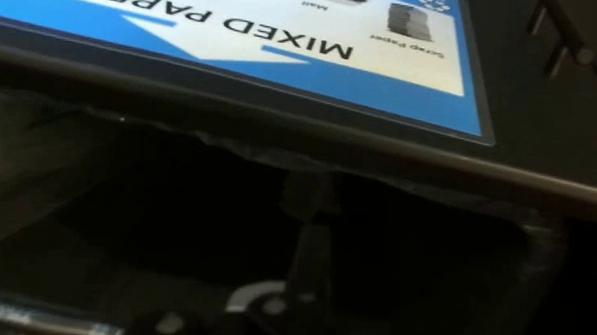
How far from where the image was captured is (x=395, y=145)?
0.873 feet

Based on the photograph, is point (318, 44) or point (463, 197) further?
point (318, 44)

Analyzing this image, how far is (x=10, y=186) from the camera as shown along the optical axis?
40.5cm

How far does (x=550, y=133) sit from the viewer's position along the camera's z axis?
0.968 feet

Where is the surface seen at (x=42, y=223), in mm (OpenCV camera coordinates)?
(-181, 40, 449)

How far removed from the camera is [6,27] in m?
0.284

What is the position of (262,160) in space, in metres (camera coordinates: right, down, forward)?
(-0.017, -0.004, 0.301)

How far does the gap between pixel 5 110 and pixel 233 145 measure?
153 millimetres

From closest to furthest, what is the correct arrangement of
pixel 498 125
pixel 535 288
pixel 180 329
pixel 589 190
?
pixel 180 329, pixel 589 190, pixel 498 125, pixel 535 288

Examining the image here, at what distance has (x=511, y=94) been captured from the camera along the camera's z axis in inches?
12.74

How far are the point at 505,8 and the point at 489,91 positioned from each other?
17.2 cm

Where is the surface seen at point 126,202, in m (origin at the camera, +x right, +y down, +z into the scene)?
(-0.137, 0.029, 0.500)

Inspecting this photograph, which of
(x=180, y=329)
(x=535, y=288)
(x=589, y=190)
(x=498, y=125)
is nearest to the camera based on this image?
(x=180, y=329)

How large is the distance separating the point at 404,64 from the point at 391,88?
34mm

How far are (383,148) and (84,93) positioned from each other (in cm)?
13.5

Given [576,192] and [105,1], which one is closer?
[576,192]

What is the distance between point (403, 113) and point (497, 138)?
1.91 inches

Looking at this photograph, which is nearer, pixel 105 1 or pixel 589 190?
pixel 589 190

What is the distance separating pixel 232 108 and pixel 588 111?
206 mm

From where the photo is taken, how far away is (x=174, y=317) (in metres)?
0.112

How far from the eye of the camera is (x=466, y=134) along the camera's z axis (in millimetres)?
279

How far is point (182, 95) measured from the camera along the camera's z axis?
0.883 ft

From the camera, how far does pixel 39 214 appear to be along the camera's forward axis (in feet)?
1.447
